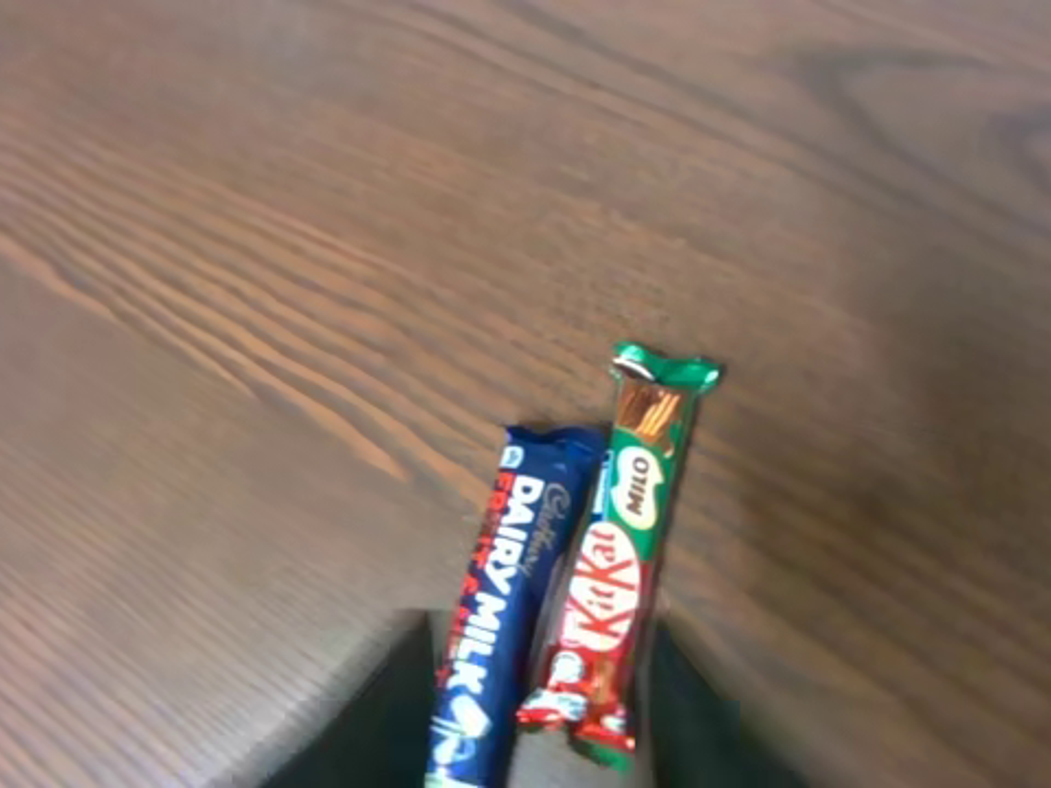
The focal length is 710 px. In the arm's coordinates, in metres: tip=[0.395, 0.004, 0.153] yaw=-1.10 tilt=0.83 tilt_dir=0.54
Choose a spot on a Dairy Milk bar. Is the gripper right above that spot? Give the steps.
Dairy Milk bar: pixel (502, 603)
Spot straight below the gripper: (564, 662)
Gap right in the picture: about -0.021 m
Gap up in the picture: about 0.018 m
Picture right, in the arm's axes = (cos(yaw), sin(yaw)) = (cos(-1.10), sin(-1.10)) = (0.454, -0.891)
Picture up, in the arm's axes = (-sin(yaw), cos(yaw)) = (0.891, 0.454)
Move = gap right * picture right + gap up * picture up = -0.021 * (0.454, -0.891) + 0.018 * (0.891, 0.454) = (0.007, 0.027) m
Goal = tip + move = (0.395, 0.004) + (0.007, 0.027) = (0.402, 0.031) m
Length of the move = sqrt(0.007^2 + 0.027^2) = 0.028 m
Lined up (within 0.02 m)? 0.028 >= 0.02, so no
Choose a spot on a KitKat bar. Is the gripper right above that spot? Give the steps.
KitKat bar: pixel (620, 557)
Spot straight below the gripper: (564, 662)
Gap right in the picture: about 0.018 m
Gap up in the picture: about 0.033 m
Picture right, in the arm's axes = (cos(yaw), sin(yaw)) = (cos(-1.10), sin(-1.10)) = (0.454, -0.891)
Picture up, in the arm's axes = (-sin(yaw), cos(yaw)) = (0.891, 0.454)
Move = gap right * picture right + gap up * picture up = 0.018 * (0.454, -0.891) + 0.033 * (0.891, 0.454) = (0.038, -0.001) m
Goal = tip + move = (0.395, 0.004) + (0.038, -0.001) = (0.433, 0.003) m
Length of the move = sqrt(0.038^2 + (-0.001)^2) = 0.038 m
Lined up (within 0.02 m)? 0.038 >= 0.02, so no
